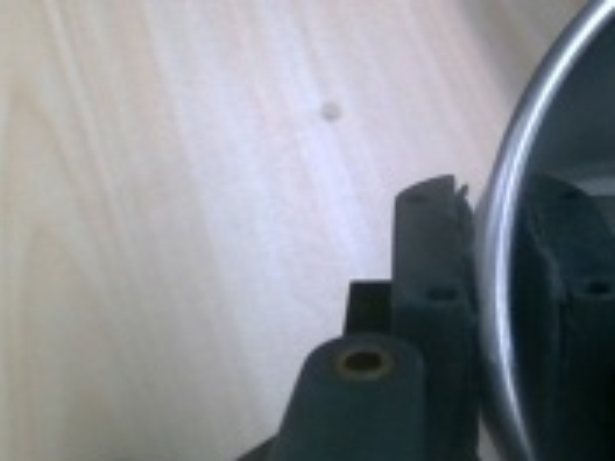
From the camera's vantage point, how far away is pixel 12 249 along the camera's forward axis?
0.193 m

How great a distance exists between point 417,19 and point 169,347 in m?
0.128

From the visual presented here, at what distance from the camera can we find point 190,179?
0.206 meters

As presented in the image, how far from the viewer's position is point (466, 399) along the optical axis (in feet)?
0.265

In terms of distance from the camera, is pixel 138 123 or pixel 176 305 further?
pixel 138 123

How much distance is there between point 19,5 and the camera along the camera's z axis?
225 mm

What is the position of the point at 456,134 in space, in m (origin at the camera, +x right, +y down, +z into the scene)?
(0.044, -0.029, 0.221)

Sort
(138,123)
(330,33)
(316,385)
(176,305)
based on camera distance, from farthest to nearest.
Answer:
(330,33) > (138,123) > (176,305) > (316,385)

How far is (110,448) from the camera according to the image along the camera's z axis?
17.5cm

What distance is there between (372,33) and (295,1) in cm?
2.6

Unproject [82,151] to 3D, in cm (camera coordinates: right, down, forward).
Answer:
(-5.7, -2.1, 20.7)

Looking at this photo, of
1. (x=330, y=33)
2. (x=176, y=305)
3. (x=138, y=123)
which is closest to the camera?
(x=176, y=305)

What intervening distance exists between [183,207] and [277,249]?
0.087ft

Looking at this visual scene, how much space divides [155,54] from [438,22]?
8.8 centimetres

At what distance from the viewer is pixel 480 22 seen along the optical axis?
242 mm

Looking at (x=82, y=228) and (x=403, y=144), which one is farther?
(x=403, y=144)

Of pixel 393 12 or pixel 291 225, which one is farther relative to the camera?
pixel 393 12

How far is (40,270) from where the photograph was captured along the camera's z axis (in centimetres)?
19.2

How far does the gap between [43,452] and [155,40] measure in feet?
0.377

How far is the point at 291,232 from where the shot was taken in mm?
202

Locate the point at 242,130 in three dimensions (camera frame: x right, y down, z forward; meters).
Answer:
(-0.017, -0.028, 0.214)

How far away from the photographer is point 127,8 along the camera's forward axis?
22.9cm
